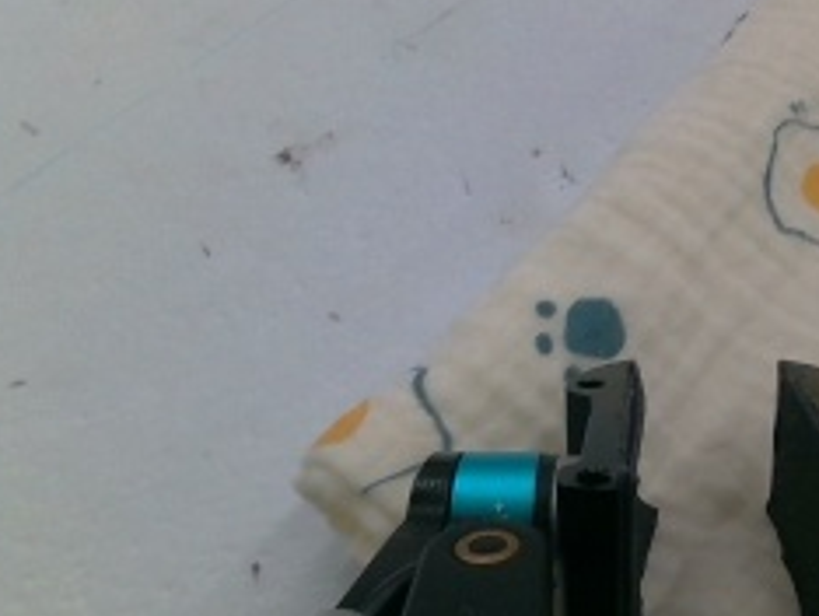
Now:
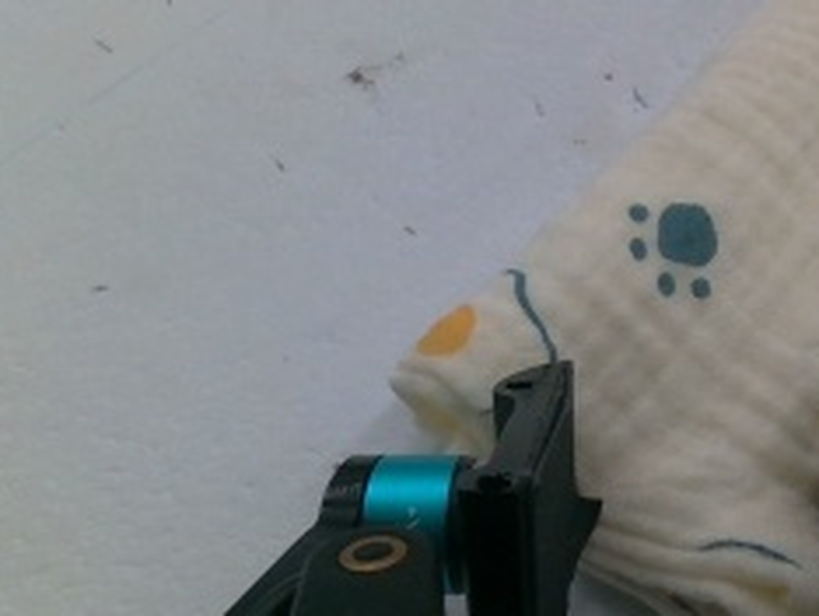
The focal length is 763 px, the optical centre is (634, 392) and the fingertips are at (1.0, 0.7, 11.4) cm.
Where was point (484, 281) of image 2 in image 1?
[401, 370]
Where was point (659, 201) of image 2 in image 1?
[567, 296]
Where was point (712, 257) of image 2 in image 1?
[620, 349]
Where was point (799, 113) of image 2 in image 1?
[707, 204]
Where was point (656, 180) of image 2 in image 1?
[564, 274]
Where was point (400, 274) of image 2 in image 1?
[323, 362]
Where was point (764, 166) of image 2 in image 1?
[672, 258]
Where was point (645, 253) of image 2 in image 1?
[551, 348]
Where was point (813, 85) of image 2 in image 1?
[721, 174]
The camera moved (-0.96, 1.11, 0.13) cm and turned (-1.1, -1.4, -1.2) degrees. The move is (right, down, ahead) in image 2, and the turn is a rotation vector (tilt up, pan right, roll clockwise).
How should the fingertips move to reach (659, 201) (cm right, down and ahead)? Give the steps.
In image 1: (567, 296)
Lens distortion: small
Without the rotation = (567, 296) rotated by (1.1, 1.4, 1.2) degrees = (588, 280)
Shift in y = 280 - 201 = 79 px
Pixels from centre = 280 - 392 = -112 px
Depth = (focal length × move down - pixels from centre × move ahead) / shift = (763 × 1.11 - (-112) × 0.13) / 79 = (846.93 - (-14.56)) / 79 = 861.49 / 79 = 10.9 cm
Right of the camera = (x - centre x) × depth / focal length = (659 - 634) × 10.9 / 763 = 0.4 cm
Down from the camera = (y - centre y) × depth / focal length = (201 - 392) × 10.9 / 763 = -2.7 cm
Offset = (right, down, depth) - fingertips = (0.4, -2.7, 10.9) - (1.0, 0.7, 11.4) = (-0.6, -3.4, -0.5) cm
Is that point where the fingertips would close? no
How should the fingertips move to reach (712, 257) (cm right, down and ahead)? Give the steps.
In image 1: (620, 349)
Lens distortion: small
Without the rotation = (620, 349) rotated by (1.1, 1.4, 1.2) degrees = (640, 334)
Shift in y = 334 - 257 = 77 px
Pixels from centre = 334 - 392 = -58 px
Depth = (focal length × move down - pixels from centre × move ahead) / shift = (763 × 1.11 - (-58) × 0.13) / 77 = (846.93 - (-7.54)) / 77 = 854.47 / 77 = 11.1 cm
Right of the camera = (x - centre x) × depth / focal length = (712 - 634) × 11.1 / 763 = 1.1 cm
Down from the camera = (y - centre y) × depth / focal length = (257 - 392) × 11.1 / 763 = -2.0 cm
Offset = (right, down, depth) - fingertips = (1.1, -2.0, 11.1) - (1.0, 0.7, 11.4) = (0.1, -2.7, -0.3) cm
Is that point where the fingertips would close? no
